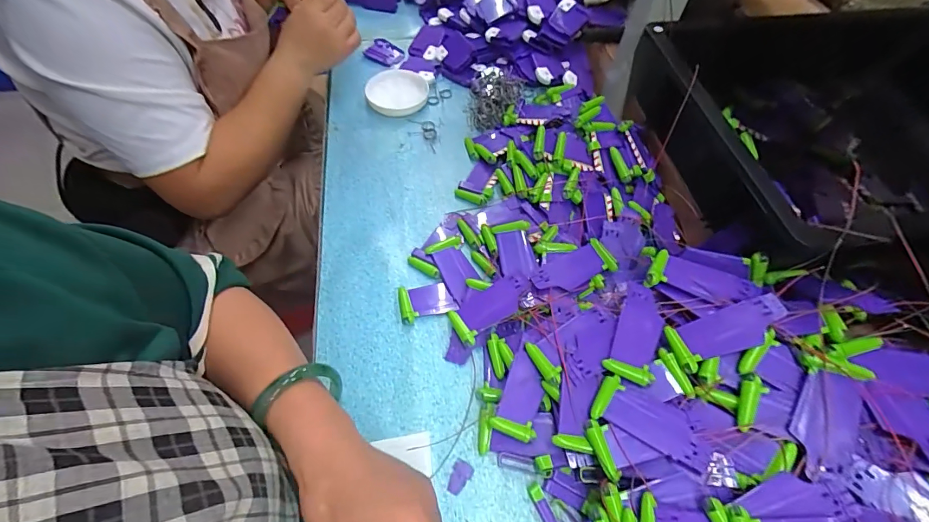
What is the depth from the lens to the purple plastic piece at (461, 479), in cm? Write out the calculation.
Edges: (467, 462), (449, 492)
Real span across the line of sight ≈ 3.1 cm
Apparent span = √((467 − 449)² + (492 − 462)²) = 35 px
Focal length ≈ 400 px
Depth = focal length × real span / apparent span = 400 × 3.1 / 35 = 35.4 cm
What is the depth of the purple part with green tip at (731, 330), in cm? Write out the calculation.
Edges: (685, 344), (787, 311)
Real span across the line of sight ≈ 9.0 cm
Apparent span = √((787 − 685)² + (344 − 311)²) = 107 px
Depth = focal length × real span / apparent span = 400 × 9.0 / 107 = 33.6 cm
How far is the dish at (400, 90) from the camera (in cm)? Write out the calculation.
Edges: (364, 92), (429, 92)
Real span across the line of sight ≈ 9.8 cm
Apparent span = 429 − 364 = 65 px
Depth = focal length × real span / apparent span = 400 × 9.8 / 65 = 60.3 cm
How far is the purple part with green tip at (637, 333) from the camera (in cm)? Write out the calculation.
Edges: (649, 290), (622, 377)
Real span across the line of sight ≈ 8.2 cm
Apparent span = √((649 − 622)² + (377 − 290)²) = 91 px
Depth = focal length × real span / apparent span = 400 × 8.2 / 91 = 36.0 cm
